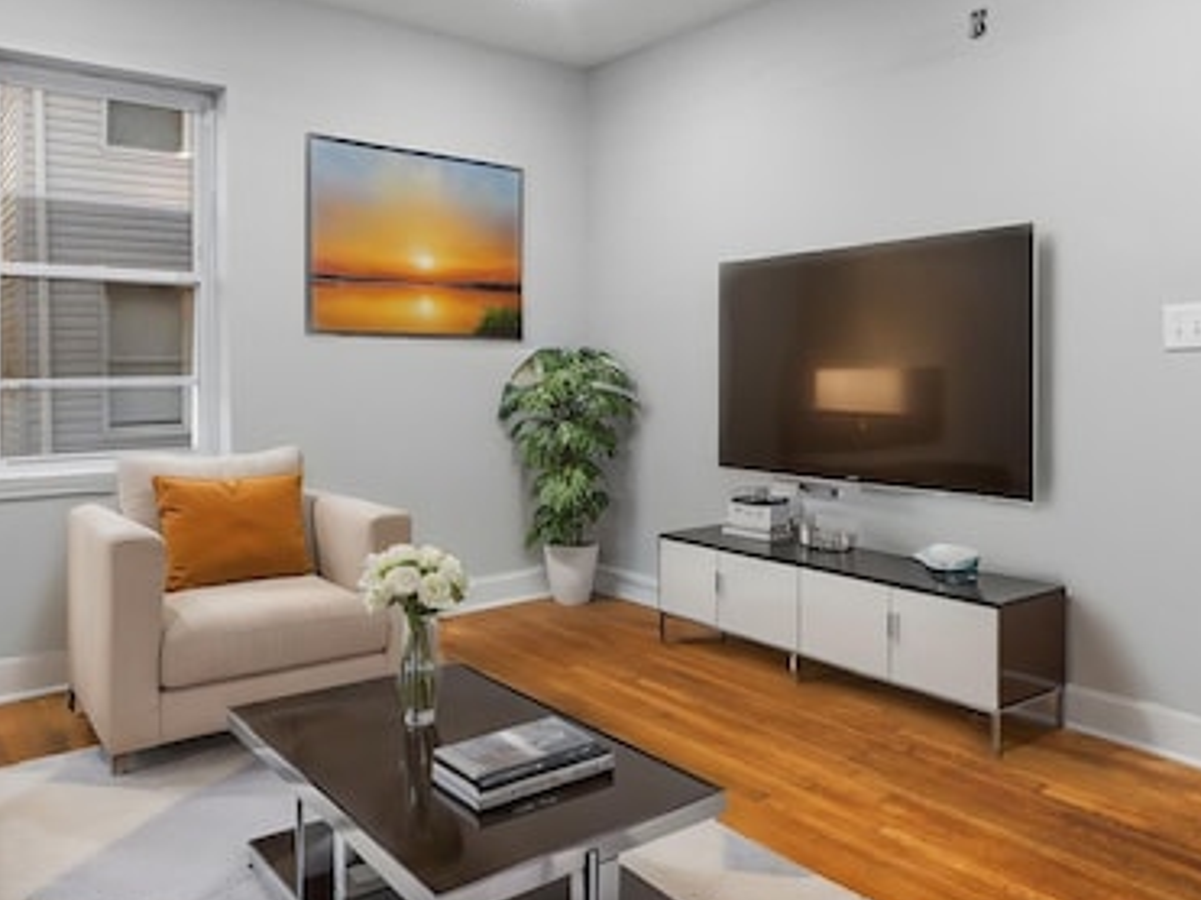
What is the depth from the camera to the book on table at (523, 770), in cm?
191.0
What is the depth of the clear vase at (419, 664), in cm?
217.0
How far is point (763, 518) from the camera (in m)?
4.074
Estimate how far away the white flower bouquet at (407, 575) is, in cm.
211.1
